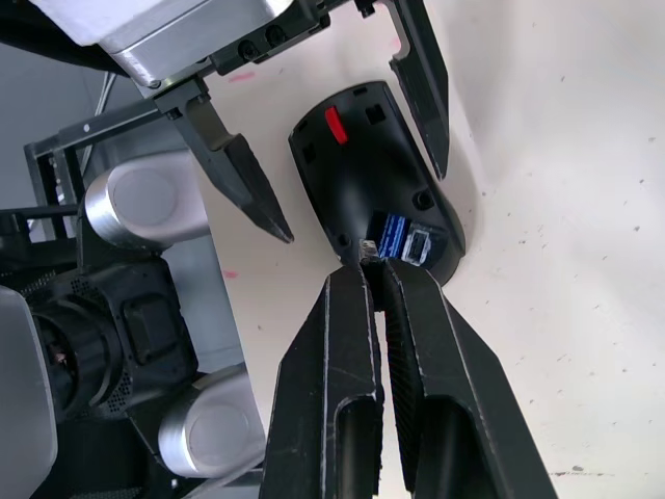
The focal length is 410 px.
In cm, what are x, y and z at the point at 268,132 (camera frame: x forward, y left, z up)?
(22.1, 3.3, 6.1)

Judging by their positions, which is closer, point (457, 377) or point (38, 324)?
point (457, 377)

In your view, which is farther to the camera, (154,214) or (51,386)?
(154,214)

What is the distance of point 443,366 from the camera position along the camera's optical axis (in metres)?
0.062

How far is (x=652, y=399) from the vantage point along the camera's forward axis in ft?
0.579

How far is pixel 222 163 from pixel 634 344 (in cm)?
19.3

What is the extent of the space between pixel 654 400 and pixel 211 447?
0.343m

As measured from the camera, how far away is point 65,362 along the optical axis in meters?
0.288

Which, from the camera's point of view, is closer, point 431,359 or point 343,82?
point 431,359

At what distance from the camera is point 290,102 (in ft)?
0.710

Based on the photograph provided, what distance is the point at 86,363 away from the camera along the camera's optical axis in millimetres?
294

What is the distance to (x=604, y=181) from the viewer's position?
0.175 meters

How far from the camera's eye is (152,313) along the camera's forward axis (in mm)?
352

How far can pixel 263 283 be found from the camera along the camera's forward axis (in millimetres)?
228

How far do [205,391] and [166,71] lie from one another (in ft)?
1.120

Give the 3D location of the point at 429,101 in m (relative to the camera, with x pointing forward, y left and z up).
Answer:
(0.141, -0.035, 0.050)

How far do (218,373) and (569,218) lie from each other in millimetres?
360

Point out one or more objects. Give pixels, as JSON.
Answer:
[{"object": "receiver", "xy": [366, 246]}]
